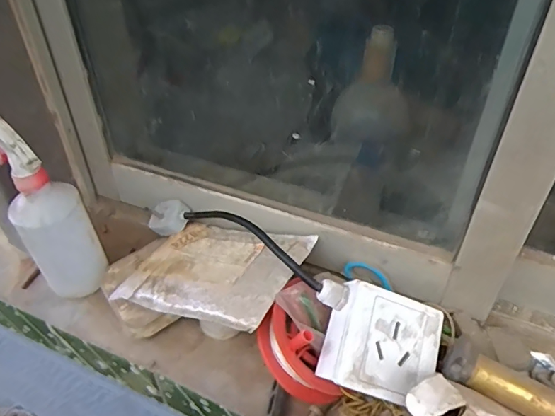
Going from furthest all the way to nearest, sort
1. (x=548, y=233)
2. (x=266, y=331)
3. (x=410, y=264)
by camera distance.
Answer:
(x=548, y=233)
(x=410, y=264)
(x=266, y=331)

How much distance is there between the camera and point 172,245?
0.527 m

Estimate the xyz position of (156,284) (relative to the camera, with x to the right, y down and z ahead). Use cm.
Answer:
(-12.3, 7.8, 46.8)

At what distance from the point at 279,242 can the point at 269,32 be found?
0.211m

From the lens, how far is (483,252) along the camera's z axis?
16.56 inches

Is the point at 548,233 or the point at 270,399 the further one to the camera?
the point at 548,233

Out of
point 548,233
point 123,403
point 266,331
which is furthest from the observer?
point 123,403

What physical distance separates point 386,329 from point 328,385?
0.072 meters

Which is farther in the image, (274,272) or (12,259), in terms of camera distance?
(12,259)

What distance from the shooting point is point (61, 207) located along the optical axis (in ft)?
1.497

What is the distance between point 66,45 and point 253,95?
22.1 cm

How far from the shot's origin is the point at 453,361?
0.381 m

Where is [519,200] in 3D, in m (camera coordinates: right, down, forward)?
(0.191, -0.006, 0.374)

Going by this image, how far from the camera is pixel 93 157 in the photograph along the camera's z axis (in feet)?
1.950

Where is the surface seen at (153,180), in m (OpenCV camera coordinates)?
(-0.154, -0.034, 0.574)

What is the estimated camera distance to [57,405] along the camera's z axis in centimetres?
96.7

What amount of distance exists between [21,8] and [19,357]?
0.693 m

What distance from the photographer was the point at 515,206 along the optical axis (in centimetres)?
37.9

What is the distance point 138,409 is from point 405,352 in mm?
539

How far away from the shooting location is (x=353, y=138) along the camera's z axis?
1.709 ft

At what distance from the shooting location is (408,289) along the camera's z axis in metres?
0.487

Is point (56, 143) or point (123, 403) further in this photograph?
point (123, 403)

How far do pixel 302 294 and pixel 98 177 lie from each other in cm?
34.2
